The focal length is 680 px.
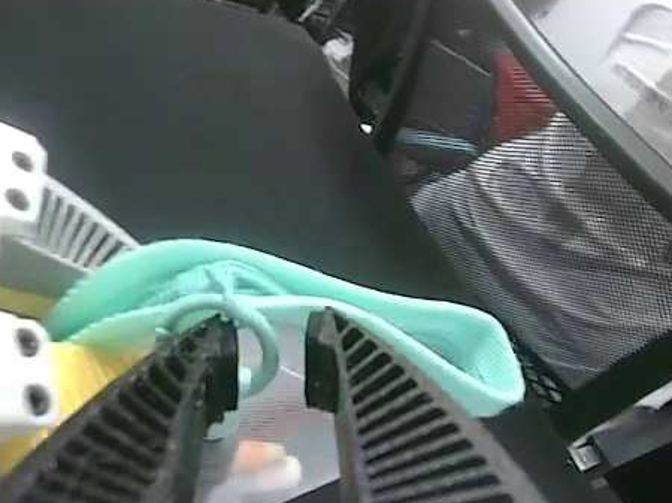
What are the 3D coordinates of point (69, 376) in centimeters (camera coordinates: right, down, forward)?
(-5.2, 2.4, 13.0)

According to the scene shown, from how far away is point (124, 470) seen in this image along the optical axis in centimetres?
8.8

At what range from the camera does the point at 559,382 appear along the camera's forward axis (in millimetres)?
695

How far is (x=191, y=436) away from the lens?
0.104 metres

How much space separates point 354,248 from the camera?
52.9cm

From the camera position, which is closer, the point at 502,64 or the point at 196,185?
the point at 196,185

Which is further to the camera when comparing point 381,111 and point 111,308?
point 381,111

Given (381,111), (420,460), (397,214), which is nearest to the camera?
(420,460)

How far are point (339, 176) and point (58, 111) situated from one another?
0.766 ft

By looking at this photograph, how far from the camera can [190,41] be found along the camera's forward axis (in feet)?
1.958

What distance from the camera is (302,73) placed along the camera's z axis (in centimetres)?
66.2

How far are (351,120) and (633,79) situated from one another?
1.145 ft

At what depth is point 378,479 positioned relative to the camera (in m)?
0.089

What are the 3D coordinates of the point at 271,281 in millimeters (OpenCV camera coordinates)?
(-15, 7, 152)

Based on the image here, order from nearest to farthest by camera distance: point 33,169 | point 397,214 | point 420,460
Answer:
point 420,460 < point 33,169 < point 397,214

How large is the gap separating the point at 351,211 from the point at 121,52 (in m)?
0.226

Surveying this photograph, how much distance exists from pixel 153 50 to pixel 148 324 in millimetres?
469

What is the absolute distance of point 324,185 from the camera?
0.561 meters

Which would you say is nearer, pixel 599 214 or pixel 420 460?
pixel 420 460

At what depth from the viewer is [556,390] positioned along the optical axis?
2.293 ft

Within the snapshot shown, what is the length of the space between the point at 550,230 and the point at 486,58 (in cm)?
18.8

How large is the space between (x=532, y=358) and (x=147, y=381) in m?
0.663

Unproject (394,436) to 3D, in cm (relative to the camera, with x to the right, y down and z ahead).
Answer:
(0.8, 2.6, 9.7)
